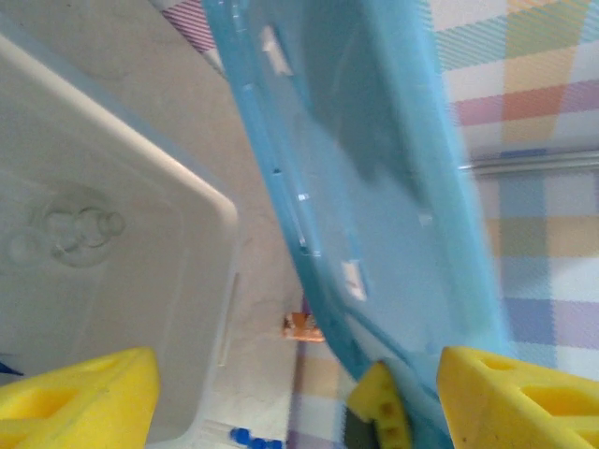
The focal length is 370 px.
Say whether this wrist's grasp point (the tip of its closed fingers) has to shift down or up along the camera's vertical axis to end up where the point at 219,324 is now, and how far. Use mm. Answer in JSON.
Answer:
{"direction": "down", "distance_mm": 58}

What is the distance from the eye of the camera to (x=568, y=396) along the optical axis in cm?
6.9

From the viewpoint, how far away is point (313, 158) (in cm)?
22.0

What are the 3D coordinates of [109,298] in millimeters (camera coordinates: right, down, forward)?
(-204, 81, 403)

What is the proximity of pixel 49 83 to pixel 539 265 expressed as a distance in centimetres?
86.1

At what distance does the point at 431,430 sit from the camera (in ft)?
0.693

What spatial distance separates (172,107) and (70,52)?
0.149 meters

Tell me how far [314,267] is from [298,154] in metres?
0.111

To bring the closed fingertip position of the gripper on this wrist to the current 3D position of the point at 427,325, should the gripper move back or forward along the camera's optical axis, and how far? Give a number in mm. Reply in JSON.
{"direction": "forward", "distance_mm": 74}

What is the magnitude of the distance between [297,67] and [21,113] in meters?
0.214

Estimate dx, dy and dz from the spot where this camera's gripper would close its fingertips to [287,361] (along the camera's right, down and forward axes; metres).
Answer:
(-0.015, 0.266, 0.721)

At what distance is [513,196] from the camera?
81.3 centimetres

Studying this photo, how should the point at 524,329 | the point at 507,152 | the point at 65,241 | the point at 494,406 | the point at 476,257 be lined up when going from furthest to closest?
the point at 507,152
the point at 524,329
the point at 65,241
the point at 476,257
the point at 494,406

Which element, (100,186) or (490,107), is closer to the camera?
(100,186)

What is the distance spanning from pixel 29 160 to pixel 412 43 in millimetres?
357

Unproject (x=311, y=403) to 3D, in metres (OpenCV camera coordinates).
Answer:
(0.041, 0.430, 0.882)

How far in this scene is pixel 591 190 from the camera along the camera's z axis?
0.748 metres

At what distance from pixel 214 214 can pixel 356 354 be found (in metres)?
0.204

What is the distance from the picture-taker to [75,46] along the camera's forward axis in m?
0.402

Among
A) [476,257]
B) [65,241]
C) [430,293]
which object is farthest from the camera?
[65,241]

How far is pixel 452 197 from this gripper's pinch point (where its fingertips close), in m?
0.078

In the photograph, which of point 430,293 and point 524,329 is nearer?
point 430,293

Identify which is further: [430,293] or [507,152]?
[507,152]

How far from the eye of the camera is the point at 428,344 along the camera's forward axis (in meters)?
0.173

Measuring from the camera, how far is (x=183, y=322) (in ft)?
1.139

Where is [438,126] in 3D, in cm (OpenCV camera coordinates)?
(4.8, -3.3, 12.3)

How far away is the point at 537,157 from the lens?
78.5cm
